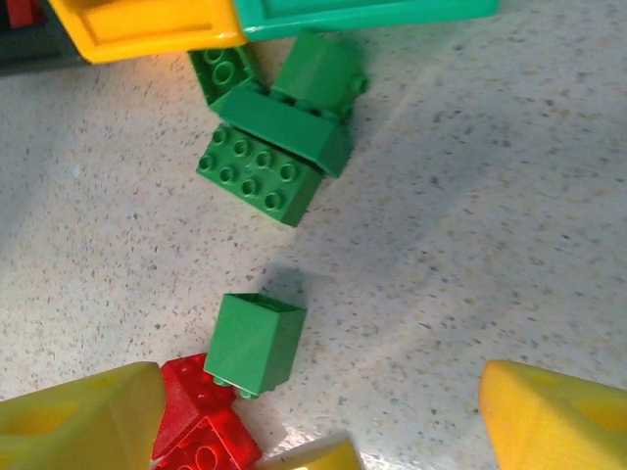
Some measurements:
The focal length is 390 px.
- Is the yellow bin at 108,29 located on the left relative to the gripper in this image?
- Yep
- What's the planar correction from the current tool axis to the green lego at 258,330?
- 2.7 cm left, then 4.2 cm down
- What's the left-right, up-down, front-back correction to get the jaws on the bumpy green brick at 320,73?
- 0.1 cm right, then 6.2 cm up, then 13.3 cm forward
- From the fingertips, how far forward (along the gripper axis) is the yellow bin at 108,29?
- 18.9 cm
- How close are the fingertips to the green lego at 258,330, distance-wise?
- 8.5 cm
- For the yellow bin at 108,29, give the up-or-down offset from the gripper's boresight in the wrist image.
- 8.4 cm up
